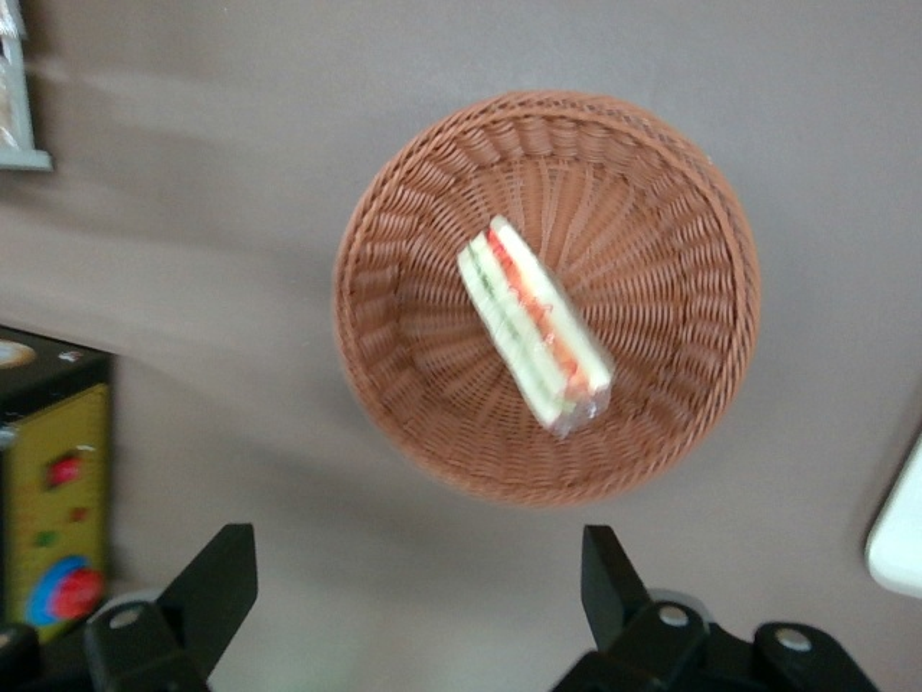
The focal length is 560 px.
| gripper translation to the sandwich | 5.7 centimetres to the right, then 3.6 centimetres up, then 19.1 centimetres forward. |
